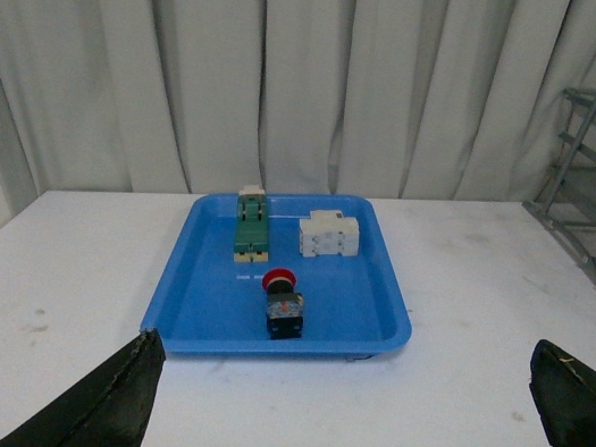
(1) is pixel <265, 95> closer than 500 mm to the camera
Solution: No.
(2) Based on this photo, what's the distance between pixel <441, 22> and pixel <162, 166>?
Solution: Roughly 460 mm.
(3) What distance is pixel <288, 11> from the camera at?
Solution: Maybe 603 mm.
